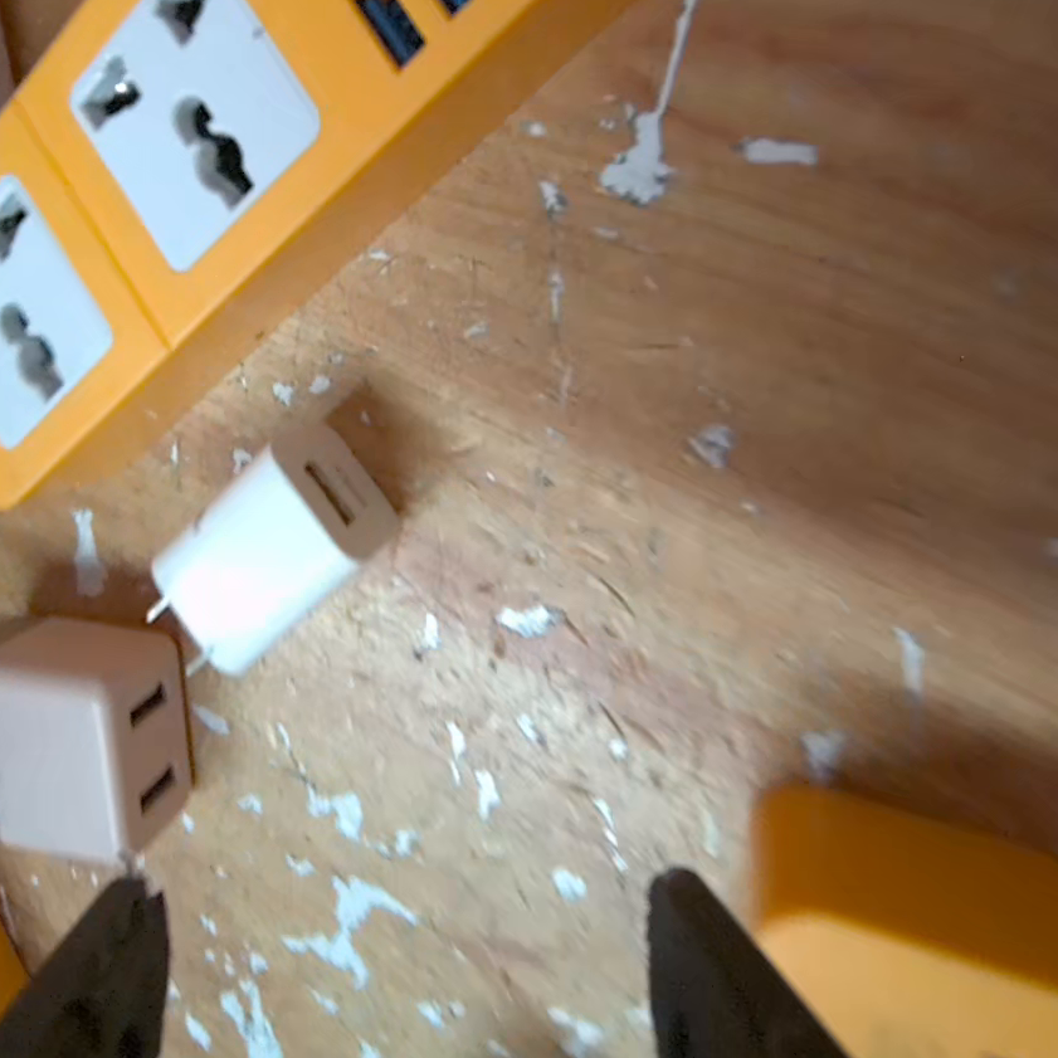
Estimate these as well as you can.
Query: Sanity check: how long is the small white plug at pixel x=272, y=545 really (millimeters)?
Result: 41mm
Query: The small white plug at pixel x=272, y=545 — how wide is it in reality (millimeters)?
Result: 25mm
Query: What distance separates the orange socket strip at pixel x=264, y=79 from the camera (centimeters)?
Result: 12.5cm
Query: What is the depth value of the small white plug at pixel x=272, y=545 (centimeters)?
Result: 14.3cm
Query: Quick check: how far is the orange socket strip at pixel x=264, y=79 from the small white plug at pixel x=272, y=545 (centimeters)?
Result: 6.8cm
